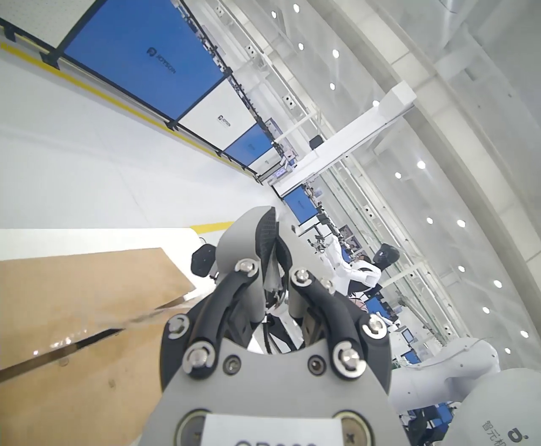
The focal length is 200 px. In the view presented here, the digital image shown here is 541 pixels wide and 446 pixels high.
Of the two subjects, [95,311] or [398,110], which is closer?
[95,311]

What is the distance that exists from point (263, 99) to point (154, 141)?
7689 millimetres

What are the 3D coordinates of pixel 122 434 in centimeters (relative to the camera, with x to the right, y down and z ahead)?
(-16.5, 22.6, 19.1)

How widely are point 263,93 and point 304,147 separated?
298.9cm

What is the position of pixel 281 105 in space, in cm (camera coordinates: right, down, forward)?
(19.9, -491.9, 834.7)

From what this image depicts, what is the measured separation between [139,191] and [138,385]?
5.399 feet

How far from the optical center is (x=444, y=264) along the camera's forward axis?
8503 millimetres

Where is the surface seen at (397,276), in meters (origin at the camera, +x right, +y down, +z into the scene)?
(5.532, 2.460, 9.189)

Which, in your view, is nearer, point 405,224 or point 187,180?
point 187,180

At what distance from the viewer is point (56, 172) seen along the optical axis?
1032 millimetres

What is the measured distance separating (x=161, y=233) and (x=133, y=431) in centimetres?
54.8

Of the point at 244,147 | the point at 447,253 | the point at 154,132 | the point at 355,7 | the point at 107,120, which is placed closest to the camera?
the point at 107,120

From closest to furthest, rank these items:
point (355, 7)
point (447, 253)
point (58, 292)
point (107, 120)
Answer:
point (58, 292) → point (107, 120) → point (355, 7) → point (447, 253)

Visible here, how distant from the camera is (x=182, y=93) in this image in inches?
94.66

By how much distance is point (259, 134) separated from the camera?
427.8 cm

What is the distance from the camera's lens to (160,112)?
8.085ft

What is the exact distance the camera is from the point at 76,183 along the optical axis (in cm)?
111.3

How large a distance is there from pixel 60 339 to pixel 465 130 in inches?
340.53

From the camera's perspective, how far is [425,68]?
5.902 m

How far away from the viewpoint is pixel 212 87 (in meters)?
2.565

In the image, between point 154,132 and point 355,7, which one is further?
point 355,7

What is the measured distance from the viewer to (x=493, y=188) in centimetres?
558.5

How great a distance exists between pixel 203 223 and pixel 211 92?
184.3 cm
